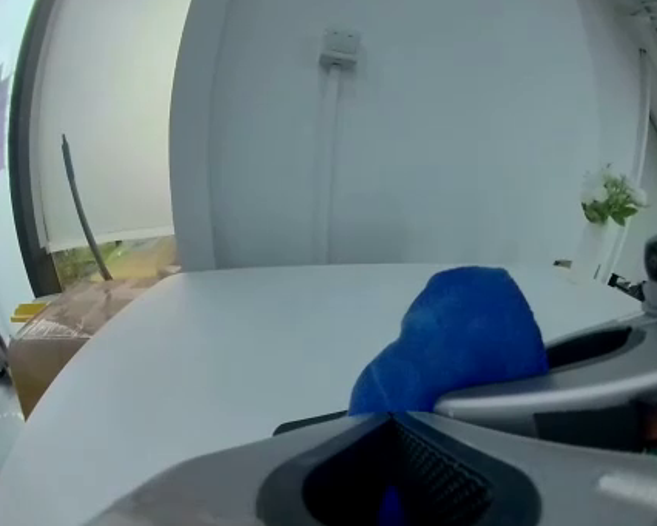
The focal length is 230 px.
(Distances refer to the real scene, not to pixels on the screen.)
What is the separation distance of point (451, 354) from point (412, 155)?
0.619 m

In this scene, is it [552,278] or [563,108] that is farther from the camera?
[563,108]

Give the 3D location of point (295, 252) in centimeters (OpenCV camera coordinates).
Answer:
(-8.6, -2.8, 61.8)

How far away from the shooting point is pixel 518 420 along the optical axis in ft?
0.145

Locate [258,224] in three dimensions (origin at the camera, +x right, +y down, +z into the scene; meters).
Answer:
(-0.172, -0.095, 0.583)

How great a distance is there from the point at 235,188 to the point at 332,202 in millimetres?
234

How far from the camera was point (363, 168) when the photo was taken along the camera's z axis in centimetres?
57.6

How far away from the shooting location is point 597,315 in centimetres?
24.6

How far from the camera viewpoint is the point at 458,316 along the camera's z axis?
90 mm

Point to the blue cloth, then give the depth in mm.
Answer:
(457, 332), 80 mm

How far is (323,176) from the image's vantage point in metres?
0.571

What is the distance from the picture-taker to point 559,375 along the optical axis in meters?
0.044

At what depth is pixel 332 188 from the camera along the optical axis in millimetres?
583

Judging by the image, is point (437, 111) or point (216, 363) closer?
point (216, 363)

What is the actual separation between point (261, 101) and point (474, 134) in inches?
22.69

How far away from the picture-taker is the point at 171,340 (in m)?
0.252

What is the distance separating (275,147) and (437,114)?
1.407 ft

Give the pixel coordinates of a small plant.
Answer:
(611, 201)

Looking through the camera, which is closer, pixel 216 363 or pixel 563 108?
pixel 216 363
